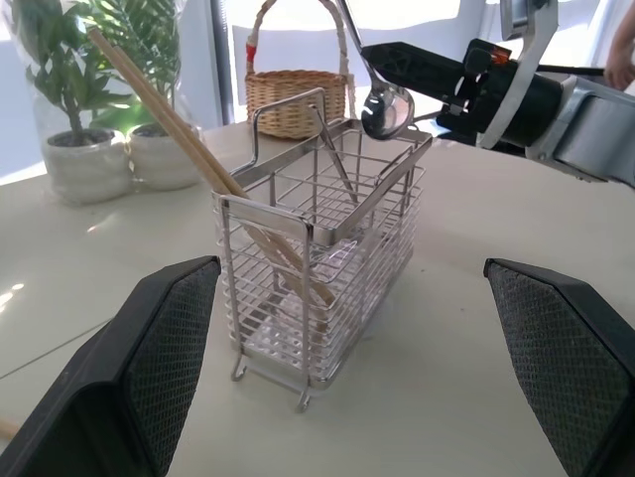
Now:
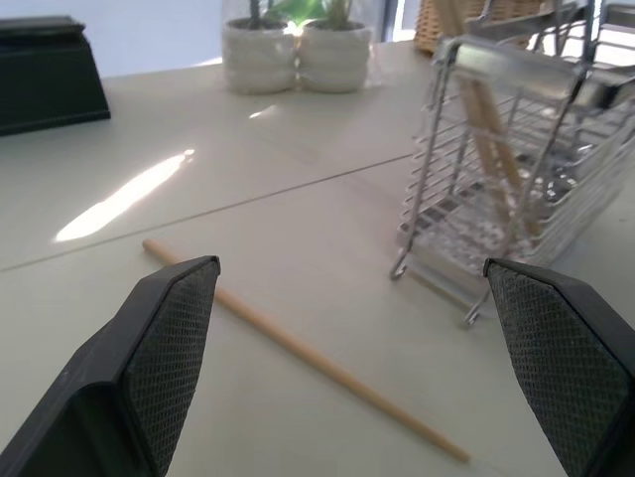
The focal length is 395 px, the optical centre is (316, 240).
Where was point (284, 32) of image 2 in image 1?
[112, 142]
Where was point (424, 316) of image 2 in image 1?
[265, 410]
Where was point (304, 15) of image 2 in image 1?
[130, 122]
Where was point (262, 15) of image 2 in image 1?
[86, 126]
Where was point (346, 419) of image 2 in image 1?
out of view
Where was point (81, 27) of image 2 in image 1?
out of view
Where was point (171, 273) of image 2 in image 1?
on the gripper
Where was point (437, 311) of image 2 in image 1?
[276, 402]
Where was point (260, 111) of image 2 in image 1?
[97, 224]
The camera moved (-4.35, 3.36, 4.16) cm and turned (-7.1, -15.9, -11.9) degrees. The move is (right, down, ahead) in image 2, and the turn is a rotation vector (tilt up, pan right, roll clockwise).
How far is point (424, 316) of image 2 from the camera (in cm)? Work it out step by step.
In image 1: (265, 410)
Lens distortion: small
Corrected for the turn = (265, 410) rotated by (7.1, 15.9, 11.9) degrees = (347, 351)
Disparity in x = 347 - 424 = -77 px
Pixels from centre = 347 - 316 = 31 px
Depth = (focal length * move right - pixels from centre * move ahead) / disparity = (395 * (-4.35) - 31 * 4.16) / (-77) = (-1718.25 - 128.96) / (-77) = -1847.21 / (-77) = 24.0 cm
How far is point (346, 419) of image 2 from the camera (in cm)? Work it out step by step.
In image 1: out of view, so can't triangulate
Estimated depth: about 18.2 cm
